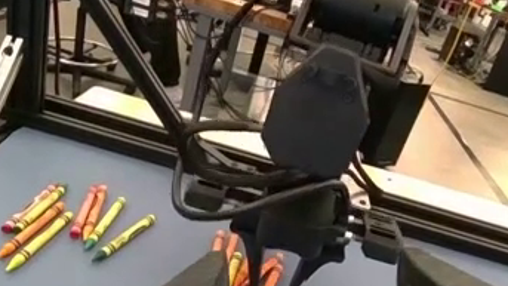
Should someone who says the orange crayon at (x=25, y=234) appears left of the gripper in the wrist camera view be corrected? No.
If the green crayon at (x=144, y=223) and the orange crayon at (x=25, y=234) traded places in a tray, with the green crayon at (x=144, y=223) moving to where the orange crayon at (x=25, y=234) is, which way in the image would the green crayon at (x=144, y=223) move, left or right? Left.
